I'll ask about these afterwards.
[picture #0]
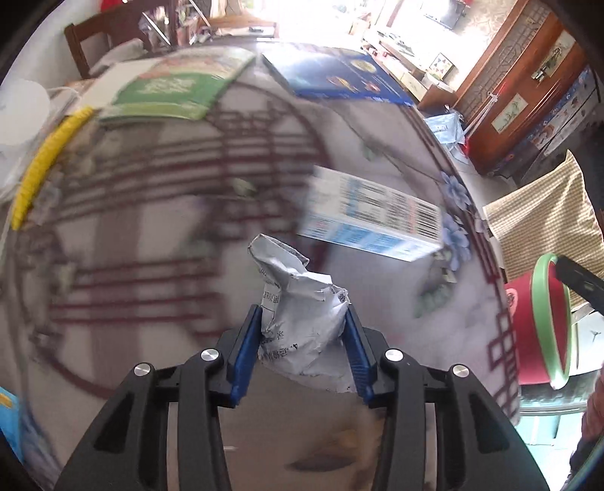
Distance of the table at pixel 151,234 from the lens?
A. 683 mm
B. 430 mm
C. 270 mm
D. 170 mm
D
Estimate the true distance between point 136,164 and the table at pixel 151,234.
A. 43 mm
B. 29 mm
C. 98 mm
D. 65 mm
C
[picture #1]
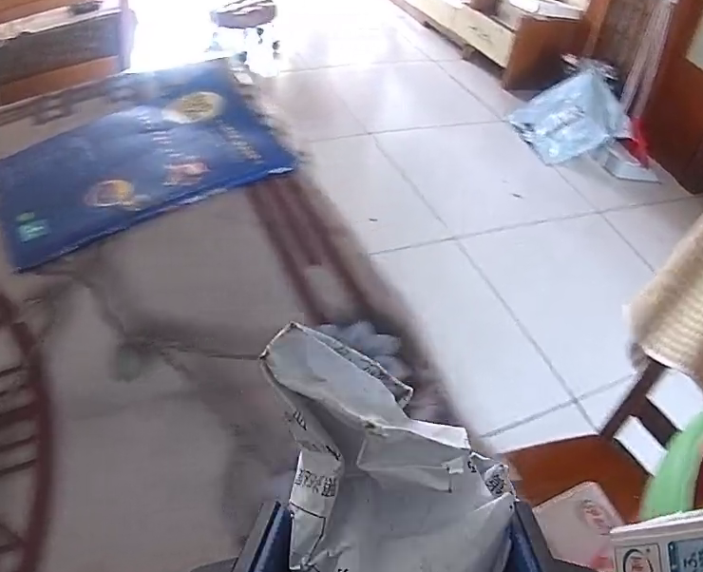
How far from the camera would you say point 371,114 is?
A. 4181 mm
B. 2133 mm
B
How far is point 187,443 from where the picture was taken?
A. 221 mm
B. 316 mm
B
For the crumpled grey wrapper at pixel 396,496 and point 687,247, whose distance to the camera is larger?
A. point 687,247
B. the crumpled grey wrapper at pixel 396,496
A
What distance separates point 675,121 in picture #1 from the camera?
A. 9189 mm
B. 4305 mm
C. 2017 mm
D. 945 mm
C
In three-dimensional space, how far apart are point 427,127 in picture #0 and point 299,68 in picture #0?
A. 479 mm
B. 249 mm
B
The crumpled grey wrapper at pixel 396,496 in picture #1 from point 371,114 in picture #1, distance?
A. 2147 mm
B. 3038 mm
A
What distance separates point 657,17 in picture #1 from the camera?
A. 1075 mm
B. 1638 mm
B
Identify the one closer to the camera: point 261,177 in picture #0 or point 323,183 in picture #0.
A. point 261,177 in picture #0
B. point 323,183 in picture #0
B
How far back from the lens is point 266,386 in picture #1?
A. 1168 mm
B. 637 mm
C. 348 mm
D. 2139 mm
C
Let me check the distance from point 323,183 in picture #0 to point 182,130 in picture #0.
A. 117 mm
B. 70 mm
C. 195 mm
C
